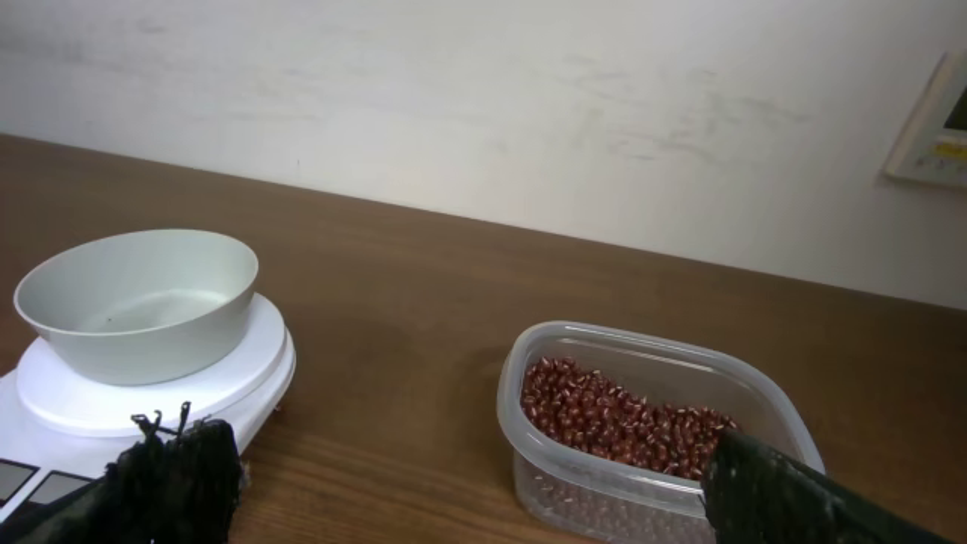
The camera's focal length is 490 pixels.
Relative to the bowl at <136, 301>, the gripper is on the right.
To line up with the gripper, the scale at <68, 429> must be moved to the right in this image.
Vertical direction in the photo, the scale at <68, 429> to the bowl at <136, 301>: up.
